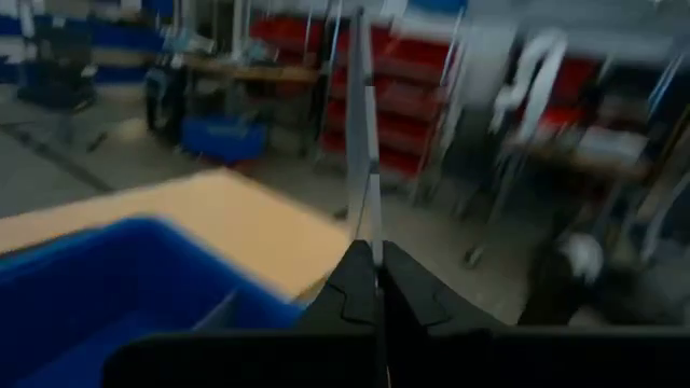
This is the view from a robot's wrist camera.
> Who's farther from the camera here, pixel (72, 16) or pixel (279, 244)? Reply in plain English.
Pixel (72, 16) is farther.
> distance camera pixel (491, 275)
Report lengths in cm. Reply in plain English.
248 centimeters, roughly.
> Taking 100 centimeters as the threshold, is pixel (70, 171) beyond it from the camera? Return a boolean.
true
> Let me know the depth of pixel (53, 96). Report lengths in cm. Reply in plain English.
Roughly 305 centimeters.
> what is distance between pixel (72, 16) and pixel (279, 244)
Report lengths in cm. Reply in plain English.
Roughly 502 centimeters in a straight line.
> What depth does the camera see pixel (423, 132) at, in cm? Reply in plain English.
I'd estimate 319 centimeters.
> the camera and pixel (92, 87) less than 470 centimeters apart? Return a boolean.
true
